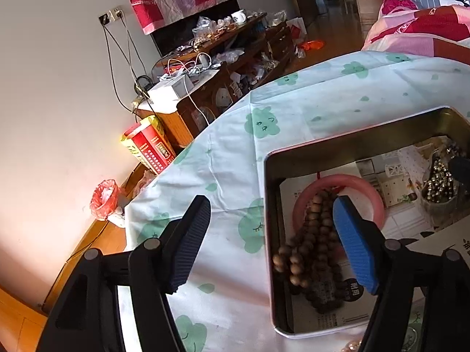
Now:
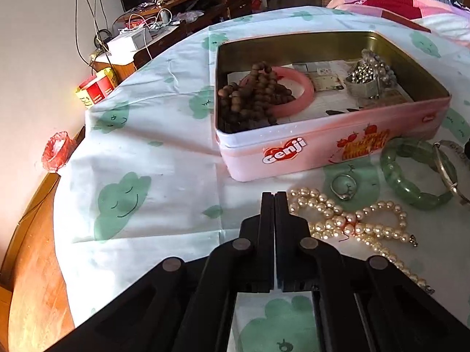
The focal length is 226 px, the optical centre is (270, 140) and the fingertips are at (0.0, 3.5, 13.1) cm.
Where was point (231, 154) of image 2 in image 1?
[293, 338]
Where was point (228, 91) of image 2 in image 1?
[285, 256]
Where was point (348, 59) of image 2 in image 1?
[419, 142]
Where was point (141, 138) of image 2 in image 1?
[190, 274]
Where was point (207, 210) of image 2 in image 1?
out of view
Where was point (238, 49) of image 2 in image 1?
[288, 153]
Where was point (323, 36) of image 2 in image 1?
[388, 126]
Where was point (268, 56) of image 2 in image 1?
[326, 151]
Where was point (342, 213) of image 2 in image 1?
out of view
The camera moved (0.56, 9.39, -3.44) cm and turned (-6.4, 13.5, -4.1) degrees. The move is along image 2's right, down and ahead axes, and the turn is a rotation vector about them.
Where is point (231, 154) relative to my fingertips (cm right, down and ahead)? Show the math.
Same point in image 1: (293, 338)
Lens distortion: too large to triangulate
Depth by eye: about 13.9 cm
Right of the camera = (x - centre x) * depth / focal length = (231 - 270) * 13.9 / 226 = -2.4 cm
Down from the camera = (y - centre y) * depth / focal length = (154 - 140) * 13.9 / 226 = 0.9 cm
From the fingertips = (right, down, depth) - fingertips = (-2.4, 0.9, 13.9) - (0.0, 3.5, 13.1) = (-2.4, -2.6, 0.8) cm
If I closed now, would that point be between the fingertips? no
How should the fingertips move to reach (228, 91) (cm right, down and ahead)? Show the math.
Same point in image 1: (285, 256)
Lens distortion: too large to triangulate
Depth by eye: about 16.0 cm
Right of the camera: about -3.1 cm
Down from the camera: about -3.6 cm
From the fingertips = (right, down, depth) - fingertips = (-3.1, -3.6, 16.0) - (0.0, 3.5, 13.1) = (-3.1, -7.1, 2.9) cm
If I closed now, would that point be between the fingertips? no
